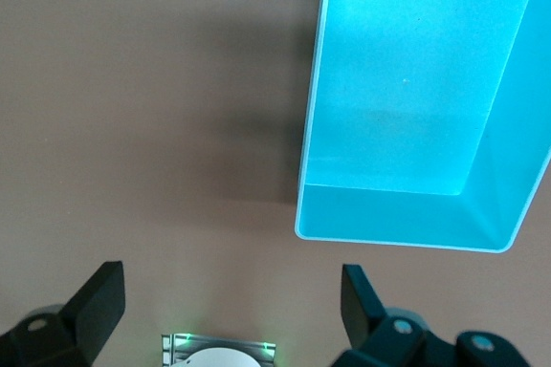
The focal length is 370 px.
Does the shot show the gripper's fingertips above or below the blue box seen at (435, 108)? The gripper's fingertips appear below the blue box seen at (435, 108) in the shot.
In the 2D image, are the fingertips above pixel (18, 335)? Yes.
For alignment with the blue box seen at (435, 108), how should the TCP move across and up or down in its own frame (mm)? To center the blue box seen at (435, 108) on the tool axis, the gripper moves 228mm right and 63mm up.
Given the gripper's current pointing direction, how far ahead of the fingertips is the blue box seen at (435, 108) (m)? Still 0.295m.
